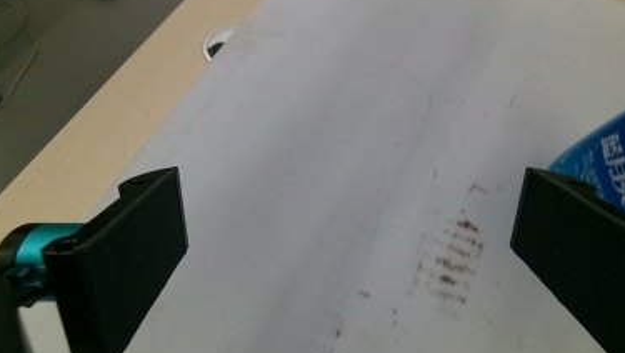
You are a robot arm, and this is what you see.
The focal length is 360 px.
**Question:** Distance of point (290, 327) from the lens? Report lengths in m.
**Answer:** 0.244 m

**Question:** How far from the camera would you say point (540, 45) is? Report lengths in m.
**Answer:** 0.358 m

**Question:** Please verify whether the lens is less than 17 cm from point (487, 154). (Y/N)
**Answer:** N

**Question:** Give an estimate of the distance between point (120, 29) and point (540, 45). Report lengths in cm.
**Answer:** 135.9 cm

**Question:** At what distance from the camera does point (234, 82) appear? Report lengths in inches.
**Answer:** 13.2 in

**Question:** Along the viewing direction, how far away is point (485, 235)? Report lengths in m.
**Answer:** 0.272 m

